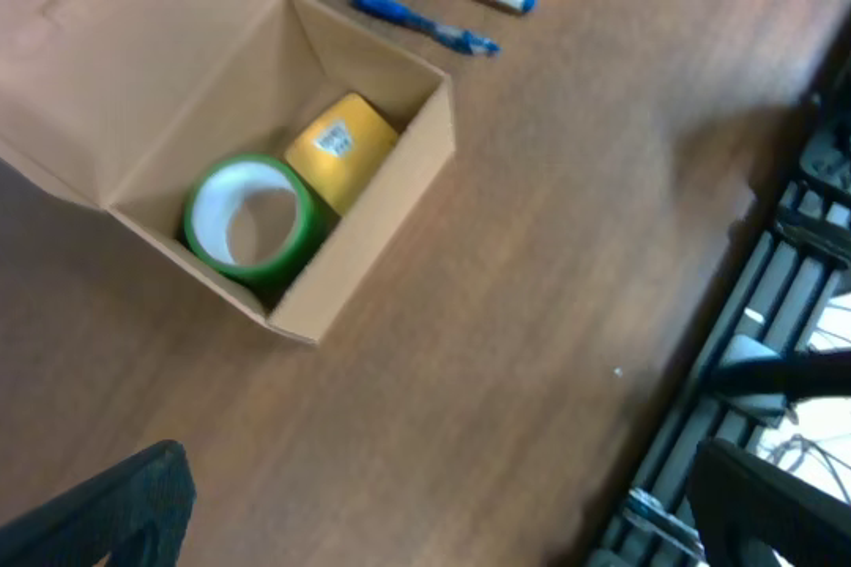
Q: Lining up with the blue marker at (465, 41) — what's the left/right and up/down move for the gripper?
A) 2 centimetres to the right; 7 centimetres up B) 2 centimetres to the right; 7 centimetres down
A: A
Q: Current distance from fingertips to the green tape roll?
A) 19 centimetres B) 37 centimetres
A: B
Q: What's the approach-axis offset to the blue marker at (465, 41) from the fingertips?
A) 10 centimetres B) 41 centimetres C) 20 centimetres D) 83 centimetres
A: B
